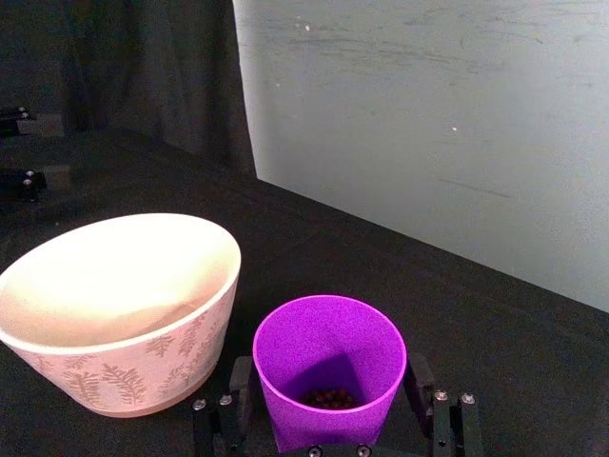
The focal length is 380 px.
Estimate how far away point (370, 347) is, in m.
0.185
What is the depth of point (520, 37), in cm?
51.3
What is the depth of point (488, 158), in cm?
59.8
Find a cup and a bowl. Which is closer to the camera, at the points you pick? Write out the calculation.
Cup: at (328, 355), depth ≈ 20.1 cm
Bowl: at (125, 366), depth ≈ 17.4 cm
Compare the depths: 17.4 < 20.1
Answer: bowl
